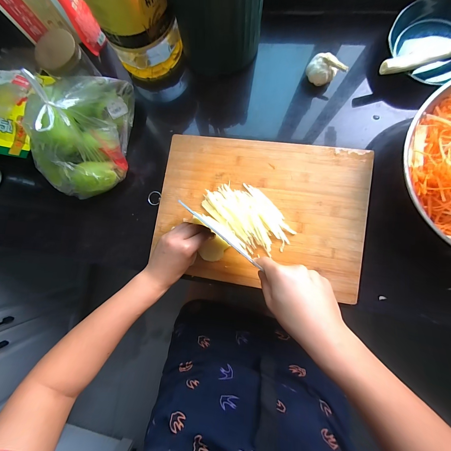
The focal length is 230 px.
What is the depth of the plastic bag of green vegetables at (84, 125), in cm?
41.0
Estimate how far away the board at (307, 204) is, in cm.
41.9
